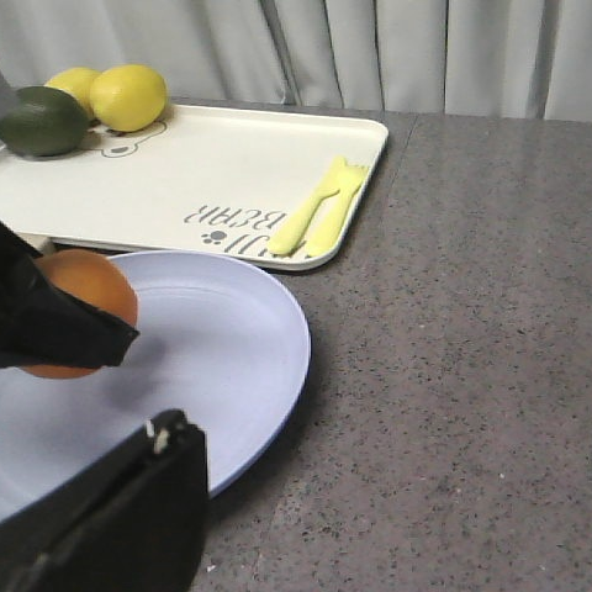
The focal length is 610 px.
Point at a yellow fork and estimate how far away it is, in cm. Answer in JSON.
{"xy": [316, 204], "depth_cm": 53.6}
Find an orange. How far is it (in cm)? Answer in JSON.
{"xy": [102, 281], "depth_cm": 34.3}
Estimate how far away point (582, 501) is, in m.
0.32
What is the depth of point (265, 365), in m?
0.38
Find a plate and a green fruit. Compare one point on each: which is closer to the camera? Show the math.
Plate: at (227, 358), depth ≈ 39.3 cm
Green fruit: at (42, 122), depth ≈ 58.6 cm
Compare the depths: 39.3 < 58.6
Closer: plate
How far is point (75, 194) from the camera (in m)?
0.56
